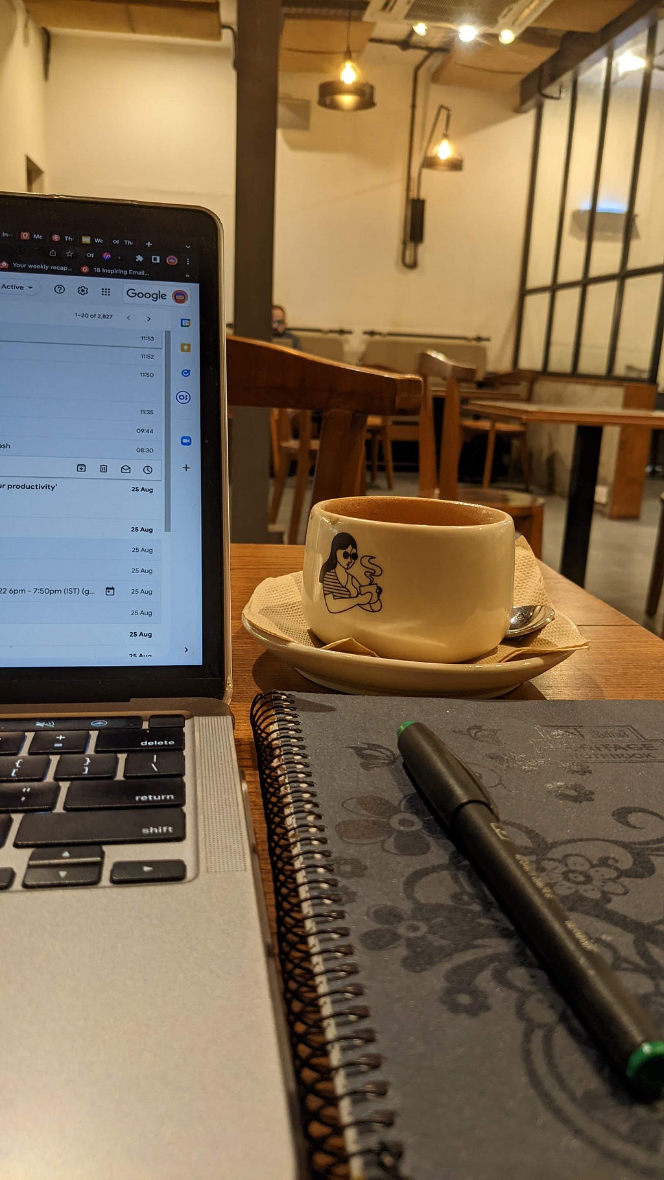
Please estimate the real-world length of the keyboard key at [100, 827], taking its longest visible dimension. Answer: 1.7 inches
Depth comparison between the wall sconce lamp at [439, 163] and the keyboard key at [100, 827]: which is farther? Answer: the wall sconce lamp
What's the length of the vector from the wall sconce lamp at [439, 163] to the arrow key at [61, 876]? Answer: 146.8 inches
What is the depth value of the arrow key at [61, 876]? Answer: 10.1 inches
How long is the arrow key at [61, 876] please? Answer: 0.7 inches
